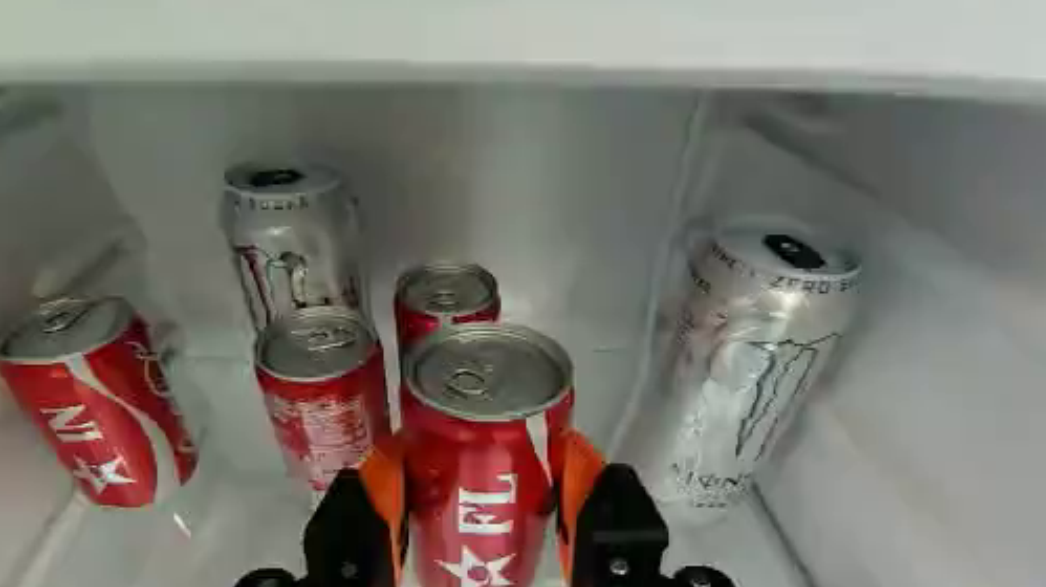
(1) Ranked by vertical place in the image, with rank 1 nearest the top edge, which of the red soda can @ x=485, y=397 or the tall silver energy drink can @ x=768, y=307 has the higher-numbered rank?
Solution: The red soda can
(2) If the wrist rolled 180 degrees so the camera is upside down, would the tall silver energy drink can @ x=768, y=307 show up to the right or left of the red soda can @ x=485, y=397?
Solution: Left
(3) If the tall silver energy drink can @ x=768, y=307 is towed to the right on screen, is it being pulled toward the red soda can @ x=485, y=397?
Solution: No
